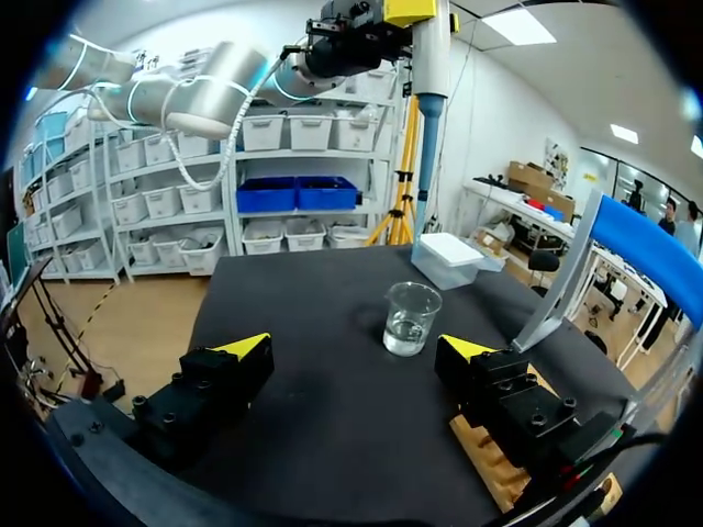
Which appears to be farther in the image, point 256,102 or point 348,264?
point 256,102

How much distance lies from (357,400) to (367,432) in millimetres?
42

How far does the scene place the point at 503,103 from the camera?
2.15 m

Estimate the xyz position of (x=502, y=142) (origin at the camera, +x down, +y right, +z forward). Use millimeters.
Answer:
(-1552, 1987, 2410)

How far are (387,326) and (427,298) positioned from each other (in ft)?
0.21

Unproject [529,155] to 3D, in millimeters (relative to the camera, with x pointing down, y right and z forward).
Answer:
(-1596, 2744, 2638)

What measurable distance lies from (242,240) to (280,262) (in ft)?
4.20

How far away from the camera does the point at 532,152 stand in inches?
103.27

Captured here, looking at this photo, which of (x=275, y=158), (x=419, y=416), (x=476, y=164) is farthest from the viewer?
(x=476, y=164)

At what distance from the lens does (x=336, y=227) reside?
1948 millimetres

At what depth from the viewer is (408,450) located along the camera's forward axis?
16.6 centimetres

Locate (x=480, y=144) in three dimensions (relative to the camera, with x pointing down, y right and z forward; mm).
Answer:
(-1398, 1550, 2349)

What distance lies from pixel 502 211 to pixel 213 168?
349.4 cm

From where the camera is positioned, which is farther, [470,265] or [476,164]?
[476,164]

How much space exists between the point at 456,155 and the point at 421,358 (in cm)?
264.9

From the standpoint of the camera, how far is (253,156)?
1306 mm

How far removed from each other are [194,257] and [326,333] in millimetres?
1532

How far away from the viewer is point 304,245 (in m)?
1.70

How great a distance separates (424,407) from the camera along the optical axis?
0.701 feet

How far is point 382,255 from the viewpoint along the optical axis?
54.5 centimetres

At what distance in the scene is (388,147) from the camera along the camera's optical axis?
6.398 ft

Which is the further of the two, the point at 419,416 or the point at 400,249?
the point at 400,249

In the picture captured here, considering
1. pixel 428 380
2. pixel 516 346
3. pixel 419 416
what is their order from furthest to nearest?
1. pixel 516 346
2. pixel 428 380
3. pixel 419 416
